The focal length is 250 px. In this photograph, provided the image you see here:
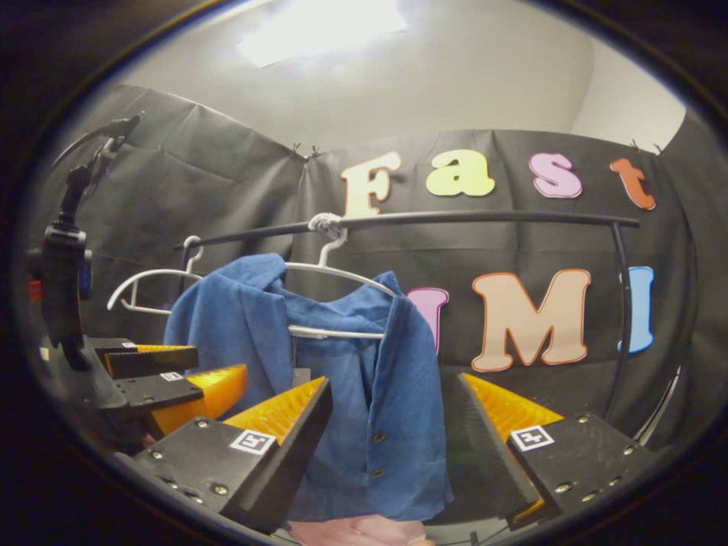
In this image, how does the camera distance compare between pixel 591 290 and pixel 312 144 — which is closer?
pixel 591 290

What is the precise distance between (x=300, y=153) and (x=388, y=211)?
28.46 inches

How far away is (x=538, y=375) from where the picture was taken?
472mm

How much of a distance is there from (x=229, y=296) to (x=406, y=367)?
0.275 m

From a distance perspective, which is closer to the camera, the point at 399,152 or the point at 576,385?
the point at 576,385

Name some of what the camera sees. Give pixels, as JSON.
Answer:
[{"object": "hanger", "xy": [324, 269]}]

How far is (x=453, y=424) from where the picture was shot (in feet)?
1.718

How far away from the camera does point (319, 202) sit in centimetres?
94.2

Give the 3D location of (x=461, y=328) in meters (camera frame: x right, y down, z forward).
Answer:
(0.263, 0.173, 0.600)

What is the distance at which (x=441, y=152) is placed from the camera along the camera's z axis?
79.5 cm

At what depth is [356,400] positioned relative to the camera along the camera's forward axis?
31.4 cm

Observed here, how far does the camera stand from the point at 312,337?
32.4 centimetres

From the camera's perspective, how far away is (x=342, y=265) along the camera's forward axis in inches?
32.42

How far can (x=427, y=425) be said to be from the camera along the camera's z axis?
0.309 m

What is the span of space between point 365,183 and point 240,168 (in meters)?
0.506

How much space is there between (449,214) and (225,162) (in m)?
0.858

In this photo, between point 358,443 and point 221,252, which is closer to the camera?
point 358,443

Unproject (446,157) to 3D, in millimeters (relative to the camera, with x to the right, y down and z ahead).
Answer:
(297, -502, 775)
